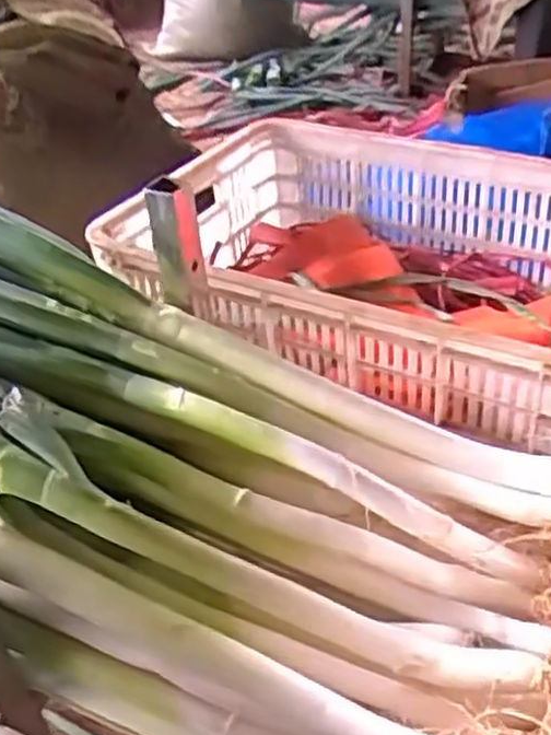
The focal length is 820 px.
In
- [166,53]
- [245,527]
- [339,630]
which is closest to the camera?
[339,630]

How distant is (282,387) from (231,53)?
182.5cm

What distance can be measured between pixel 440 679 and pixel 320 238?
2.056 ft

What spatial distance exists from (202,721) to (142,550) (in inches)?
4.20

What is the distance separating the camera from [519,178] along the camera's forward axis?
856 mm

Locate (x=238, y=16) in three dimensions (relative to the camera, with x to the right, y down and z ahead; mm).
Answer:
(-90, -872, 2088)

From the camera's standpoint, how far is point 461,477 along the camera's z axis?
0.549 metres

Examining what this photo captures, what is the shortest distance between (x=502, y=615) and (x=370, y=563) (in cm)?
8.8

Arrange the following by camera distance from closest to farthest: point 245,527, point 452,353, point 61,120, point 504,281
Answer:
point 245,527 < point 452,353 < point 504,281 < point 61,120

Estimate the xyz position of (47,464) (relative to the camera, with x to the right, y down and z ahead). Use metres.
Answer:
(-0.136, 0.058, 0.492)

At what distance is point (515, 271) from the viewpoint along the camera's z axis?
0.917m

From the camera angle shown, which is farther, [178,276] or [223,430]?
[178,276]

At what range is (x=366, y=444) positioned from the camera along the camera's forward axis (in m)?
0.567

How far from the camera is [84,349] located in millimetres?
580

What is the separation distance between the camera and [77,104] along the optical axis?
1202mm

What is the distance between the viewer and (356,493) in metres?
0.515

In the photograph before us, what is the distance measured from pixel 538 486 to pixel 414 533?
9.0 centimetres

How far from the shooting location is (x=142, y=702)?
1.613ft

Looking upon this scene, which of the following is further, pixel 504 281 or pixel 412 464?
pixel 504 281

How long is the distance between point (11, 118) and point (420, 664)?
1.011 m

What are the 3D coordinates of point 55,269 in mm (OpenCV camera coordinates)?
(-162, -72, 614)

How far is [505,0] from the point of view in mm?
1473

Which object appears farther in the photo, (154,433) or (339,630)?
(154,433)
